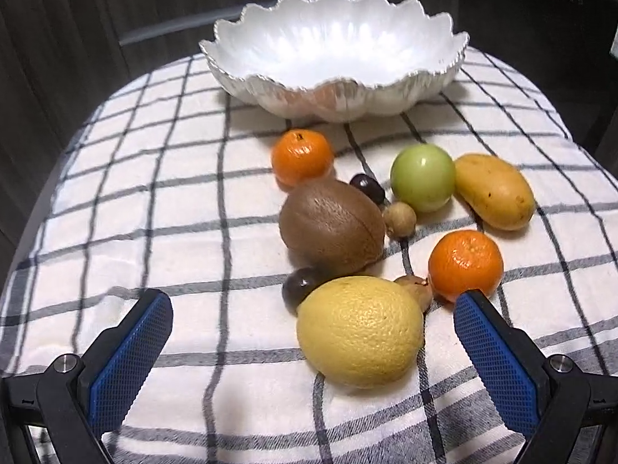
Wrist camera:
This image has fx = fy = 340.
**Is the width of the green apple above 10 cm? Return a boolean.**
False

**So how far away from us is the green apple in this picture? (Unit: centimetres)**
About 21.9 cm from the camera.

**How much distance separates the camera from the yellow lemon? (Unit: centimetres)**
About 13.3 cm from the camera.

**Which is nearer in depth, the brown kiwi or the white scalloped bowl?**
The brown kiwi is closer.

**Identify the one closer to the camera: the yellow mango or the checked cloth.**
The yellow mango sits closer.

